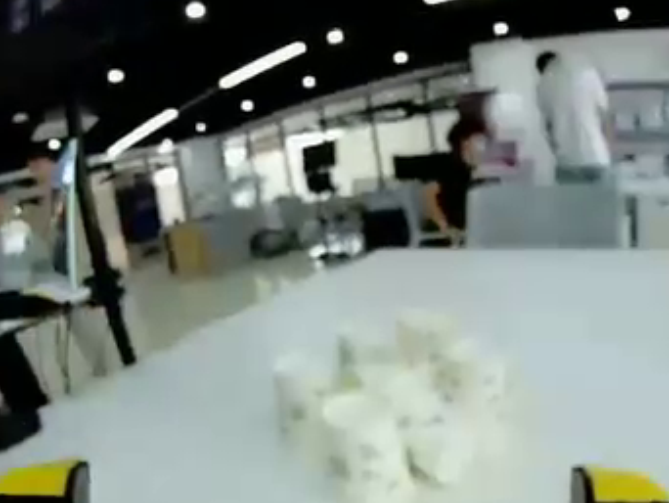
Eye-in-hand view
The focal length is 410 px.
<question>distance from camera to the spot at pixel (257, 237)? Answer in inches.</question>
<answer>218.7 in</answer>
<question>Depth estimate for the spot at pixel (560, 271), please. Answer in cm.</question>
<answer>79.7 cm</answer>
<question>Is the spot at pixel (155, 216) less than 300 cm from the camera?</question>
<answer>no</answer>
